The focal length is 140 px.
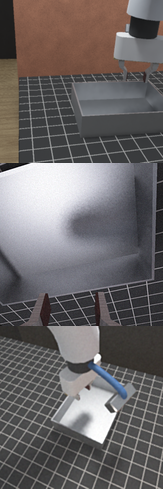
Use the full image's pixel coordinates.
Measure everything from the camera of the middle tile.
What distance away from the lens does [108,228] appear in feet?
0.67

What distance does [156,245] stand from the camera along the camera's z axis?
22.2cm

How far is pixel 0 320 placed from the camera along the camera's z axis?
1.138 ft

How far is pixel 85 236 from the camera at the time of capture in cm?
21.1

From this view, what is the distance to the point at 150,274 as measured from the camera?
0.599ft

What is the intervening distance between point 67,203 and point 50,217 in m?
0.03

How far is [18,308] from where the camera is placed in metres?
0.32

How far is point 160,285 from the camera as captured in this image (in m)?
0.27

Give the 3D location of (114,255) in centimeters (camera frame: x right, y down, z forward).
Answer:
(5.2, 1.7, 23.0)

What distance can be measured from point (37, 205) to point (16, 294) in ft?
0.46

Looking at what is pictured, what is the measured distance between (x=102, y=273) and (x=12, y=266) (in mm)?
151

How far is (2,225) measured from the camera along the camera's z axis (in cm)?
20.3

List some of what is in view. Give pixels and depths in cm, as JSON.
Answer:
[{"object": "bin", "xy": [62, 226], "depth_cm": 20.3}]

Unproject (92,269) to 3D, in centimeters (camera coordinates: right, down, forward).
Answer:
(1.7, 3.9, 22.4)

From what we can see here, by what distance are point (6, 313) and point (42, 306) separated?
0.29 m
